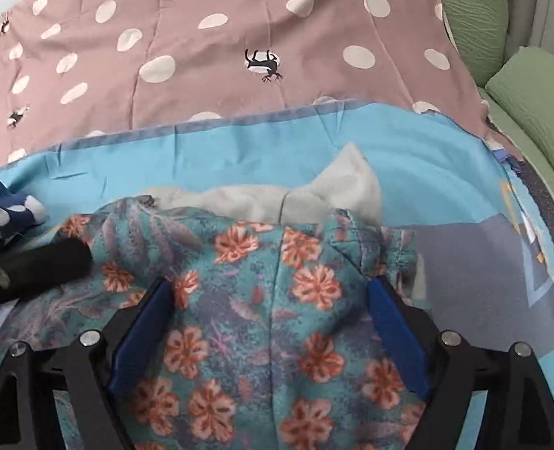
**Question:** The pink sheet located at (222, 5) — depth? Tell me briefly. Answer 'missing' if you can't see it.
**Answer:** The depth is 48.4 cm.

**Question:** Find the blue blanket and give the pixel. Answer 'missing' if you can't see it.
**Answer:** (222, 152)

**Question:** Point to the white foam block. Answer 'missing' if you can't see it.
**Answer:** missing

